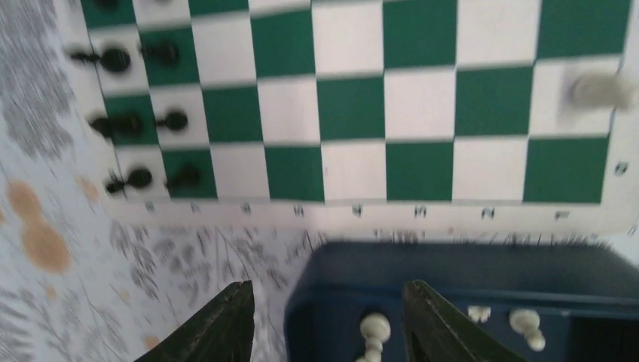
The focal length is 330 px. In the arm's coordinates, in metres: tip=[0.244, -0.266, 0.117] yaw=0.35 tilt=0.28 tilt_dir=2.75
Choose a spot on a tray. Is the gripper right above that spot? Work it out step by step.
Tray: at (467, 264)
Where the gripper would land: (363, 193)
Gap right in the image: about 0.057 m
Gap up in the image: about -0.029 m
Image right, in the arm's axes = (cos(yaw), sin(yaw)) = (cos(0.35), sin(0.35)) = (0.939, 0.343)
Image up, in the arm's axes = (-sin(yaw), cos(yaw)) = (-0.343, 0.939)
Move = gap right * image right + gap up * image up = 0.057 * (0.939, 0.343) + (-0.029) * (-0.343, 0.939) = (0.063, -0.008) m
Target = tip + move = (0.244, -0.266) + (0.063, -0.008) = (0.307, -0.274) m
Distance to move = sqrt(0.063^2 + (-0.008)^2) = 0.064 m
Lined up (within 0.02 m)? 0.064 >= 0.02, so no
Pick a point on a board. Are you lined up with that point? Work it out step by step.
Board: at (350, 105)
Where the gripper would land: (363, 193)
Gap right in the image: about -0.008 m
Gap up in the image: about 0.052 m
Image right, in the arm's axes = (cos(yaw), sin(yaw)) = (cos(0.35), sin(0.35)) = (0.939, 0.343)
Image up, in the arm's axes = (-sin(yaw), cos(yaw)) = (-0.343, 0.939)
Move = gap right * image right + gap up * image up = -0.008 * (0.939, 0.343) + 0.052 * (-0.343, 0.939) = (-0.025, 0.046) m
Target = tip + move = (0.244, -0.266) + (-0.025, 0.046) = (0.219, -0.220) m
Distance to move = sqrt((-0.025)^2 + 0.046^2) = 0.052 m
Lined up (within 0.02 m)? 0.052 >= 0.02, so no
